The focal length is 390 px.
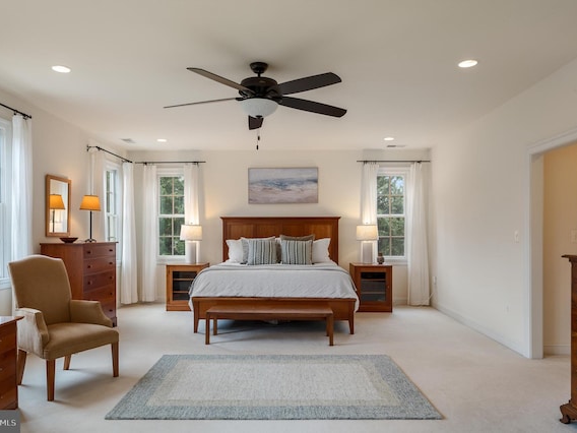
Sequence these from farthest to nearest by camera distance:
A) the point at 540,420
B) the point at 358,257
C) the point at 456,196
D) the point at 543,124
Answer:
the point at 358,257, the point at 456,196, the point at 543,124, the point at 540,420

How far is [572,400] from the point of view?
2.62 metres

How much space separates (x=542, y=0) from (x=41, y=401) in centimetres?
426

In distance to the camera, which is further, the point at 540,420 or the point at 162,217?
the point at 162,217

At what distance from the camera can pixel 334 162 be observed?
6.91 m

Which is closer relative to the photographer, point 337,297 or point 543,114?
point 543,114

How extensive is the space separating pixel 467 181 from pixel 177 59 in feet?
13.3

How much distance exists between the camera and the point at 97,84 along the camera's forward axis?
144 inches

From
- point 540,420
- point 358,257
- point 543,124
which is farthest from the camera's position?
point 358,257

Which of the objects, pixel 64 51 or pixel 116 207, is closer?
pixel 64 51

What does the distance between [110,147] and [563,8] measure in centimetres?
588

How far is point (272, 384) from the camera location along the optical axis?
317 cm

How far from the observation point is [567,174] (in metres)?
4.10

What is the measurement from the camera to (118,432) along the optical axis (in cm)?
240

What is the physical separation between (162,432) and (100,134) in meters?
4.57

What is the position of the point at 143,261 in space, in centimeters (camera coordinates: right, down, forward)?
(-253, 79, 674)

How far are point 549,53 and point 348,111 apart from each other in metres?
2.01

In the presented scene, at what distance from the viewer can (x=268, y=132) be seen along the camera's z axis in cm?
564

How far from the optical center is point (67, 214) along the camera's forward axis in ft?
15.9

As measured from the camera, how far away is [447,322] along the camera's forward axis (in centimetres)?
547

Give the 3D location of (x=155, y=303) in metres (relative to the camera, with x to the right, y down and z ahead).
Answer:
(-2.30, 1.50, 6.70)

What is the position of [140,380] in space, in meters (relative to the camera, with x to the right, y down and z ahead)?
(-1.24, 1.37, 3.24)

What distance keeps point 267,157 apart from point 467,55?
4196 millimetres
